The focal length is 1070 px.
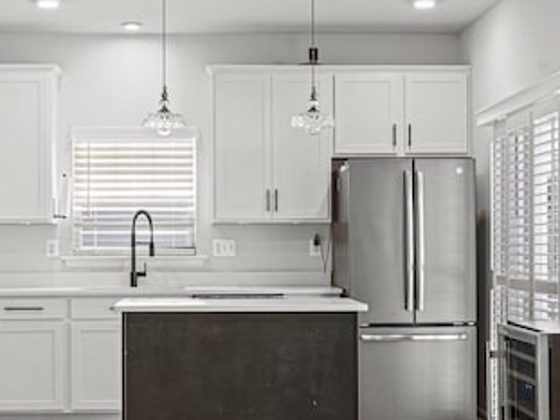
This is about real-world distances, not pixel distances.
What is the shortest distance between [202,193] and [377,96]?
4.49ft

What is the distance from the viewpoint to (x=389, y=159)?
6764 millimetres

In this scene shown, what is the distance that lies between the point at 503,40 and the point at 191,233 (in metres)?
2.46

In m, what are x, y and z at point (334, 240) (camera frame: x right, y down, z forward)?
(0.36, 0.20, 7.17)

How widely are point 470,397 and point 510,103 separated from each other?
6.17 ft

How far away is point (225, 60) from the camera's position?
24.5 feet

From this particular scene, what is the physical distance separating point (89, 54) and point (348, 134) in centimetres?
187

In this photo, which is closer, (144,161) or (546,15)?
(546,15)

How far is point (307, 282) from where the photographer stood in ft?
24.5

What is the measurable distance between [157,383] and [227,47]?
10.2ft

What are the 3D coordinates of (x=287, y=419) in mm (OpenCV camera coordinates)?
(34, 1007, 5166)

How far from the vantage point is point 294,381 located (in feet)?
17.0

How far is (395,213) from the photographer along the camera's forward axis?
6.73 m

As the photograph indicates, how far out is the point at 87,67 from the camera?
7.40m

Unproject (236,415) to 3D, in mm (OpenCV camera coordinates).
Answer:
(-208, 986, 5137)

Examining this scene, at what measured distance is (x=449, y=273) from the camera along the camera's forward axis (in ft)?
22.2

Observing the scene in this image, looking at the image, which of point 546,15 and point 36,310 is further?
point 36,310

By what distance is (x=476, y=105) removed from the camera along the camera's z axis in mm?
7152

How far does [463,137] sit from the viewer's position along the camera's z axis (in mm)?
7269

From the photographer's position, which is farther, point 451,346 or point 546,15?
point 451,346

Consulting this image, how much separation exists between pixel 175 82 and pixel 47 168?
1.08m
